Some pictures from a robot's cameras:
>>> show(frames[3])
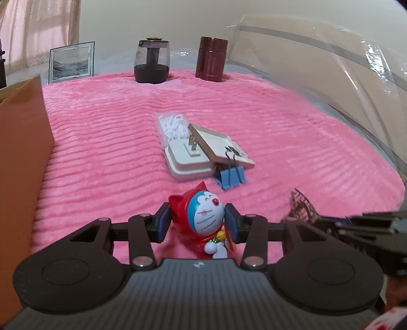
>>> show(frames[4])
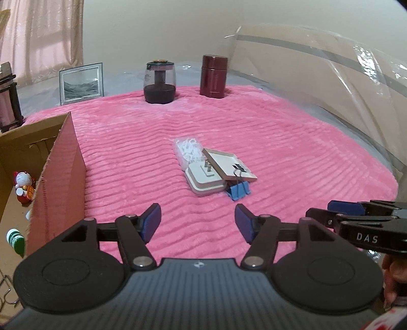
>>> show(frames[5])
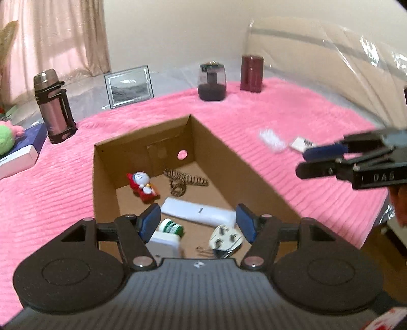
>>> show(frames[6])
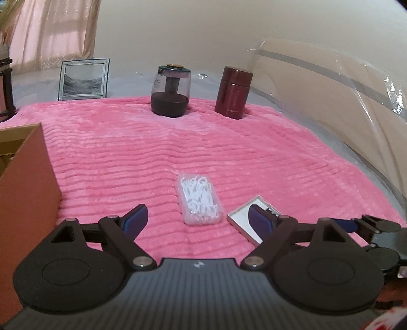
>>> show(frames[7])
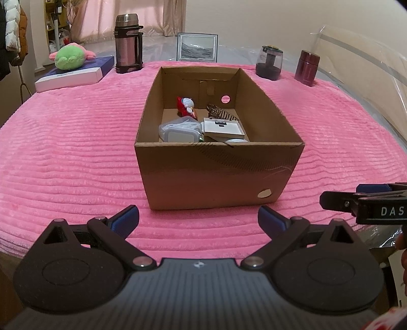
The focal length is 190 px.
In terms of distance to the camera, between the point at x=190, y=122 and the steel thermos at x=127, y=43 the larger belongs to the steel thermos at x=127, y=43.
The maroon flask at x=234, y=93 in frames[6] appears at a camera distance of sixty-four centimetres.
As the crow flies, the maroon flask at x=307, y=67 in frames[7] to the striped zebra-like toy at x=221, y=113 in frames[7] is sixty-seven centimetres.
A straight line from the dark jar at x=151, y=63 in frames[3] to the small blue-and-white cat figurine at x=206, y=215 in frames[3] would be fifty-nine centimetres long.
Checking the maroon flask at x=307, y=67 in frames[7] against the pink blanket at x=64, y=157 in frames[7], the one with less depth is the pink blanket.
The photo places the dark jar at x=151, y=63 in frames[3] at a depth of fifty-six centimetres.
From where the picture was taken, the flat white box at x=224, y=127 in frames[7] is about forty-four centimetres away.
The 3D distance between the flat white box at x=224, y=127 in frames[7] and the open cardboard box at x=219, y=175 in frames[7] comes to twenty-two centimetres.
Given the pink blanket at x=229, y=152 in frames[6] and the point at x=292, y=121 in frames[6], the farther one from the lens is the point at x=292, y=121 in frames[6].
